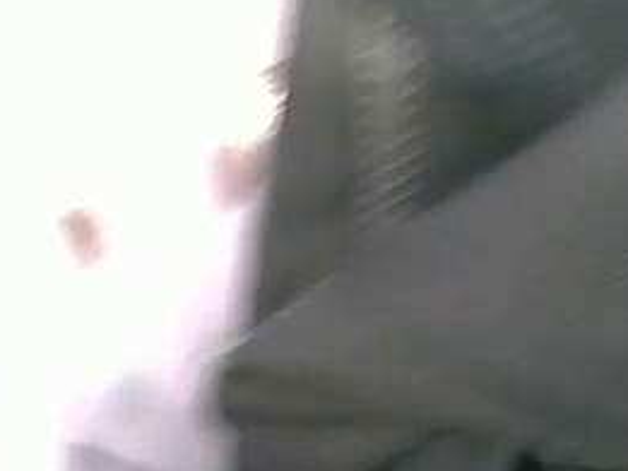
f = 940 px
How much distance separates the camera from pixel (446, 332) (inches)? 5.8 inches
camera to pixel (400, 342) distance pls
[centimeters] 14.9 centimeters
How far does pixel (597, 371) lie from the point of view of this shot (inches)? 5.8 inches
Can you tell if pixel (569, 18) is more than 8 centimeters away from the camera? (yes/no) yes
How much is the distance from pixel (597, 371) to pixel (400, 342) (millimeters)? 31 millimeters
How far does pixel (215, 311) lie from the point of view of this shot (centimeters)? 16.1 centimeters
